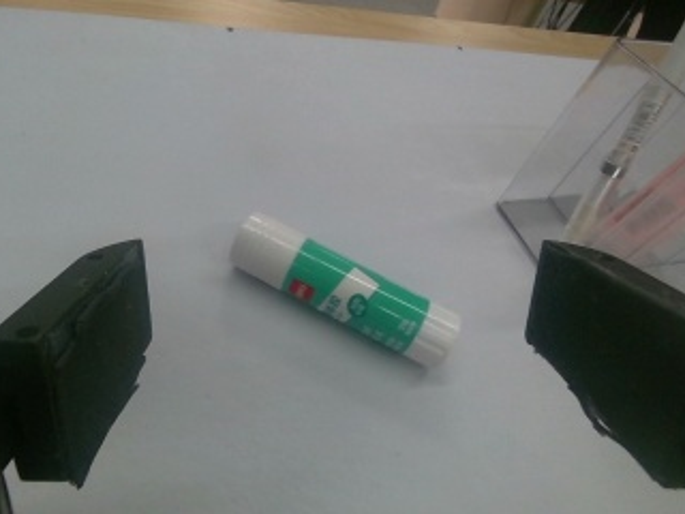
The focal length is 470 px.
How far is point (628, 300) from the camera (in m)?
0.07
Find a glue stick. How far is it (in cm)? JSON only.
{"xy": [399, 320], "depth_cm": 18.3}
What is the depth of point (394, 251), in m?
0.24
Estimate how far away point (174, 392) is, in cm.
17.0
